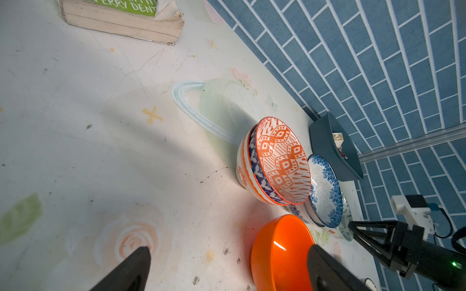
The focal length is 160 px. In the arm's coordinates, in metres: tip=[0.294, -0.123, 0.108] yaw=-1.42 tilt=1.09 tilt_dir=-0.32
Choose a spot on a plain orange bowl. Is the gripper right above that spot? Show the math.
Plain orange bowl: at (284, 241)
Where the gripper would land: (162, 243)
Error right in the picture ≈ 0.176 m
Error up in the picture ≈ 0.000 m
Picture right, in the arm's axes = (cos(yaw), sin(yaw)) = (cos(-1.42), sin(-1.42)) = (0.150, -0.989)
Picture up, in the arm's axes = (-sin(yaw), cos(yaw)) = (0.989, 0.150)
Move = error right * picture right + error up * picture up = 0.176 * (0.150, -0.989) + 0.000 * (0.989, 0.150) = (0.026, -0.174) m
New position = tip + move = (0.294, -0.123) + (0.026, -0.174) = (0.320, -0.297) m
Distance to move = sqrt(0.026^2 + (-0.174)^2) = 0.176 m
Lined up (within 0.02 m)? 0.176 >= 0.02, so no
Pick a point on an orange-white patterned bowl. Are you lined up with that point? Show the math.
Orange-white patterned bowl: at (282, 157)
Where the gripper would land: (162, 243)
Error right in the picture ≈ 0.161 m
Error up in the picture ≈ 0.119 m
Picture right, in the arm's axes = (cos(yaw), sin(yaw)) = (cos(-1.42), sin(-1.42)) = (0.150, -0.989)
Picture up, in the arm's axes = (-sin(yaw), cos(yaw)) = (0.989, 0.150)
Move = error right * picture right + error up * picture up = 0.161 * (0.150, -0.989) + 0.119 * (0.989, 0.150) = (0.142, -0.141) m
New position = tip + move = (0.294, -0.123) + (0.142, -0.141) = (0.436, -0.264) m
Distance to move = sqrt(0.142^2 + (-0.141)^2) = 0.200 m
Lined up (within 0.02 m)? 0.200 >= 0.02, so no
